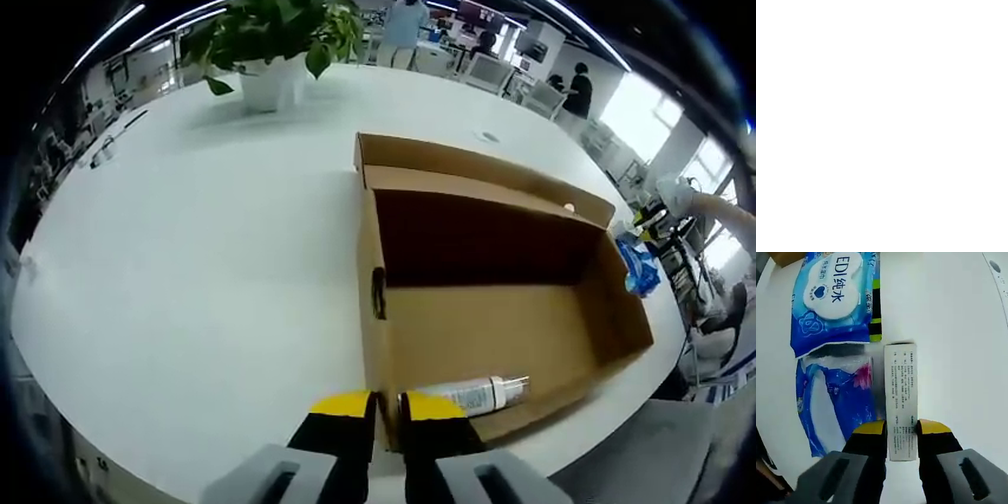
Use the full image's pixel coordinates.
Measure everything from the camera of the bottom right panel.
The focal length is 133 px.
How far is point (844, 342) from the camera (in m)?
0.123
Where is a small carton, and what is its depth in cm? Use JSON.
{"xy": [901, 399], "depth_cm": 10.8}
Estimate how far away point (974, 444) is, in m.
0.196
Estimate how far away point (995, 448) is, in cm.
20.8
